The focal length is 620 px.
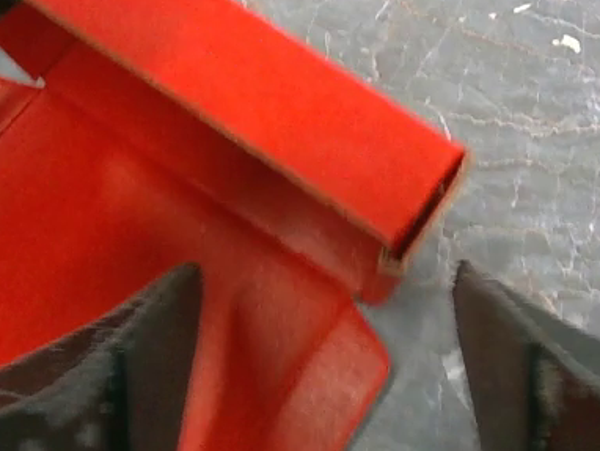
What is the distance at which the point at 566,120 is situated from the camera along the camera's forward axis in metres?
0.21

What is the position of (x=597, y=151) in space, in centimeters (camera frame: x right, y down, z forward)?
(10.6, -2.6, 21.1)

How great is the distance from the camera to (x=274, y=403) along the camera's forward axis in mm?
175

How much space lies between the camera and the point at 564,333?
98mm

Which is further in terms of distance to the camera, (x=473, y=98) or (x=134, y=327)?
(x=473, y=98)

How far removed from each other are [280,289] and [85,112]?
3.27 inches

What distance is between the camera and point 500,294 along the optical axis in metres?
0.12

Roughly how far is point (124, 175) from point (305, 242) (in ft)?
0.19

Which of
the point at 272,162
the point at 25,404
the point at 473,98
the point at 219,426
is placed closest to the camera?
the point at 25,404

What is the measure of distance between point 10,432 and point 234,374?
11.4cm

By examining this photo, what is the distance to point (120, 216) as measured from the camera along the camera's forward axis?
0.614 feet

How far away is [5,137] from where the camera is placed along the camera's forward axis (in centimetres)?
19.3

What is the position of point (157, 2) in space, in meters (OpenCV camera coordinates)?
(-0.026, -0.040, 0.111)

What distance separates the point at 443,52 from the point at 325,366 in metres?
0.12

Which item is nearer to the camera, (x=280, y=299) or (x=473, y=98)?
(x=280, y=299)

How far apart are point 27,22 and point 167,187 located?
6.0 cm

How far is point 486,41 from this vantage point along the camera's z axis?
22.4 cm

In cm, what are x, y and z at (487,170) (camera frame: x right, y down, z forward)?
(6.4, -1.9, 20.6)

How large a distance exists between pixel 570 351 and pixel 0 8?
14.6cm

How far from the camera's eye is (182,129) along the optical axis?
0.19 meters

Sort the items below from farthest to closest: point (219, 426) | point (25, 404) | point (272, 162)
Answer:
point (219, 426) > point (272, 162) > point (25, 404)

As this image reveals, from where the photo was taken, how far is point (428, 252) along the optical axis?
7.69 inches

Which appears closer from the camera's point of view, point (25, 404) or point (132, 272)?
point (25, 404)
